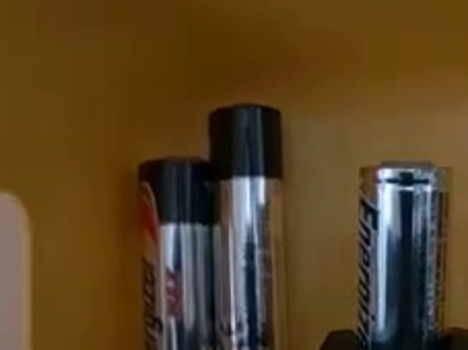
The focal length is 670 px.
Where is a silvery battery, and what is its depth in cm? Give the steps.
Position in the image: (403, 188)
Edges: (359, 281), (444, 283)
Apparent size = √((444 − 359)² + (283 − 281)²) = 85 px
True size ≈ 1.3 cm
Depth = focal length × true size / apparent size = 670 × 1.3 / 85 = 10.2 cm
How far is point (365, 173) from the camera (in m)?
0.10
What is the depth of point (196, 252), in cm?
12.6
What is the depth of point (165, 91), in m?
0.13
